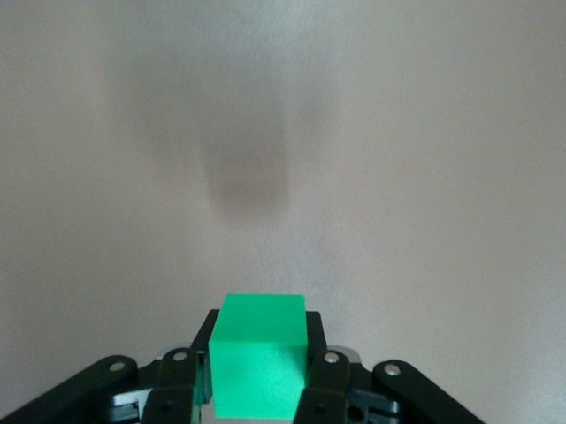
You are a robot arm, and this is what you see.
Question: What's the camera depth reading for the green cube located at (260,365)? [inches]
Answer: 4.5 inches

Question: Pick the farther one: point (325,283) or point (242,16).
Answer: point (325,283)

Question: How far away from the viewer does point (141,154) sit? [inches]
Answer: 8.8 inches

